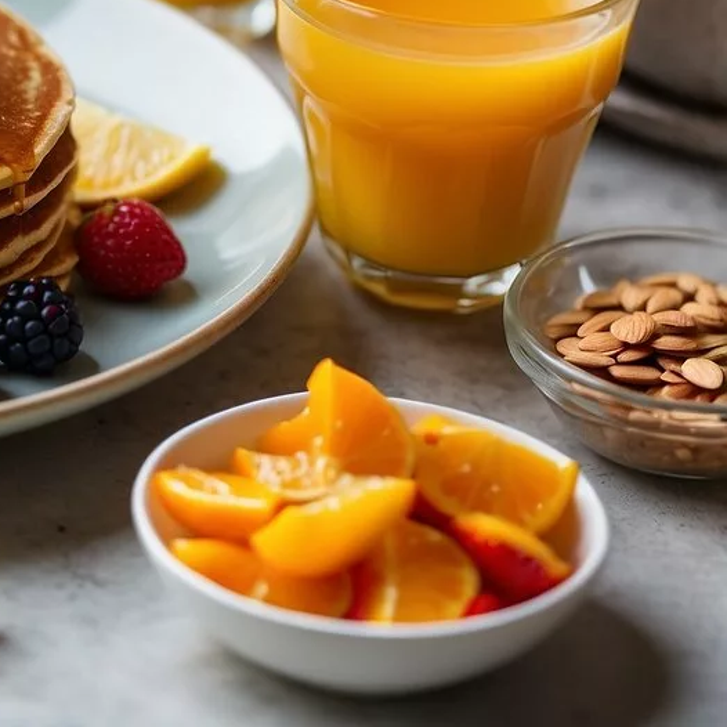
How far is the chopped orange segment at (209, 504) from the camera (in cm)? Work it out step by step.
Endpoints: (152, 486), (282, 505)
Real size ≈ 2.5 cm
Size in the image = √((282 − 152)² + (505 − 486)²) = 131 px
Focal length ≈ 4560 px
Distance = focal length × real size / size in the image = 4560 × 2.5 / 131 = 87.0 cm
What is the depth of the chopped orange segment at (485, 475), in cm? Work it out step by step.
Endpoints: (413, 430), (576, 482)
Real size ≈ 3.3 cm
Size in the image = √((576 − 413)² + (482 − 430)²) = 171 px
Distance = focal length × real size / size in the image = 4560 × 3.3 / 171 = 88.0 cm
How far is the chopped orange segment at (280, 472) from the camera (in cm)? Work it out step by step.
Endpoints: (234, 472), (342, 477)
Real size ≈ 2.1 cm
Size in the image = √((342 − 234)² + (477 − 472)²) = 108 px
Distance = focal length × real size / size in the image = 4560 × 2.1 / 108 = 88.7 cm
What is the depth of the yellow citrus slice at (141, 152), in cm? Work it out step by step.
Endpoints: (76, 152), (211, 152)
Real size ≈ 3.0 cm
Size in the image = 211 − 76 = 135 px
Distance = focal length × real size / size in the image = 4560 × 3.0 / 135 = 101.3 cm
